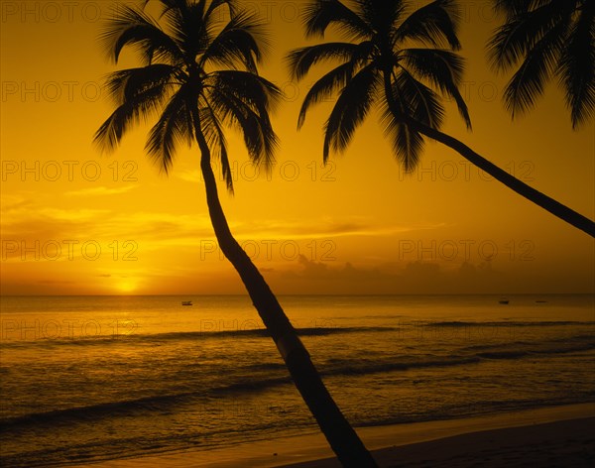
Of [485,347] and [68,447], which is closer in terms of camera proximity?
[68,447]

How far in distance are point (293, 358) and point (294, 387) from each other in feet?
55.4

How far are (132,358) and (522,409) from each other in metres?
24.7

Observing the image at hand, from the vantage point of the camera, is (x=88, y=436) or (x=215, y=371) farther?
(x=215, y=371)

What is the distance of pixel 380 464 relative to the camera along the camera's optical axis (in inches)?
452

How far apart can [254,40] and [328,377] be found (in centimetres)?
1877

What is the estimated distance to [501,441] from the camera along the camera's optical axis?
1319 centimetres

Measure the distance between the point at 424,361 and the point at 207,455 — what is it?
22300 millimetres

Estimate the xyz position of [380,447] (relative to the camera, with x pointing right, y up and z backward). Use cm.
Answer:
(179, -461, -1359)

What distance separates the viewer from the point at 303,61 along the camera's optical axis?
14.1 metres

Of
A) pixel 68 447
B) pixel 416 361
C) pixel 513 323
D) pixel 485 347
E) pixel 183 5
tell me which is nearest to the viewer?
pixel 183 5

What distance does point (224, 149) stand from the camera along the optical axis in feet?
45.8

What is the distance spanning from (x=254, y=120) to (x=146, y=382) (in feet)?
58.5

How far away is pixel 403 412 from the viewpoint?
18531mm

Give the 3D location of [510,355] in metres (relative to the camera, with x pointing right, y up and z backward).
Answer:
(12.06, -6.89, -35.72)

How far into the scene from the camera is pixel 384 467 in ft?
36.3

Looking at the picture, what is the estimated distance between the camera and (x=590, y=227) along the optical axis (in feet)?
34.0

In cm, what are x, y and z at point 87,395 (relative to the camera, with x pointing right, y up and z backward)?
(-800, -615, -2405)

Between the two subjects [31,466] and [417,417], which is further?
[417,417]

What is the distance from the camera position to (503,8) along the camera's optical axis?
40.8 feet

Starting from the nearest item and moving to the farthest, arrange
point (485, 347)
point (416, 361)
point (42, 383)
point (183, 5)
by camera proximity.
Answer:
1. point (183, 5)
2. point (42, 383)
3. point (416, 361)
4. point (485, 347)

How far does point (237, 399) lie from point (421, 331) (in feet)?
129

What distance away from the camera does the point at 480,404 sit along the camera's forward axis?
19.9 metres
